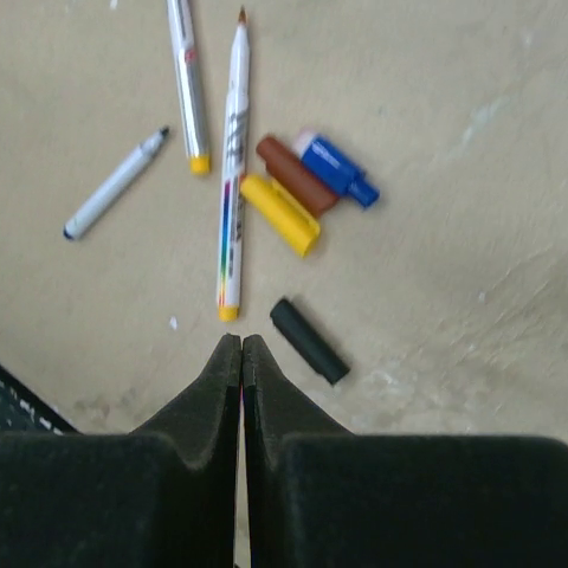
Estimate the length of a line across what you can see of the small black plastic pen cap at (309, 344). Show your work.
Actual span ≈ 4.1 cm
Edge pixels: (274, 305), (340, 378)
Span in the image = √((340 - 274)² + (378 - 305)²) = 98 px
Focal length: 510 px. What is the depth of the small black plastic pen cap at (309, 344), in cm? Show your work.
Distance from the camera = focal length · actual span / span in the image = 510 · 4.1 / 98 = 21.3 cm
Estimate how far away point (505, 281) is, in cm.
18.4
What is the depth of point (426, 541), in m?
0.03
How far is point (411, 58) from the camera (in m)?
0.19
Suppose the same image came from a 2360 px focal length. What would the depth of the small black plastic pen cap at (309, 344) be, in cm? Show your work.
Distance from the camera = focal length · actual span / span in the image = 2360 · 4.1 / 98 = 98.7 cm
